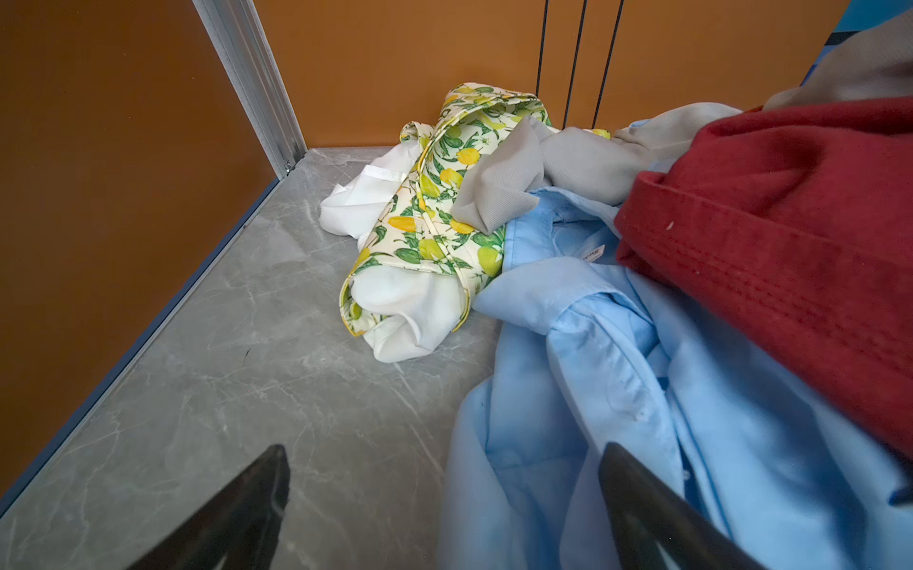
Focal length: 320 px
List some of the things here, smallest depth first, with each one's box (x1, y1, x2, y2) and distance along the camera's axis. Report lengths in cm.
- light blue shirt: [437, 189, 913, 570], 12.8 cm
- gray cloth garment: [451, 103, 741, 234], 22.0 cm
- lemon print cloth: [340, 83, 550, 336], 23.5 cm

